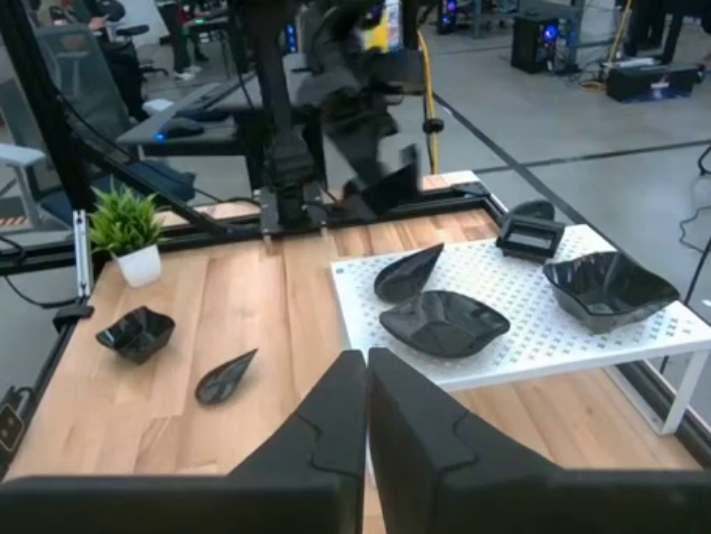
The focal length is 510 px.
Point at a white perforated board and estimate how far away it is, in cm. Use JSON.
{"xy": [546, 347], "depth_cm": 44.6}
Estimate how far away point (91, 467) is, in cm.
55.0
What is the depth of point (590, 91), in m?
4.17
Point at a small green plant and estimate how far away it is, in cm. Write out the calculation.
Location: (125, 231)
Edge pixels: (91, 221), (161, 221)
Apparent size = 161 - 91 = 70 px
Physical size ~ 10.6 cm
Distance = focal length * physical size / apparent size = 510 * 10.6 / 70 = 77.2 cm
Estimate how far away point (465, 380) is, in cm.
42.6
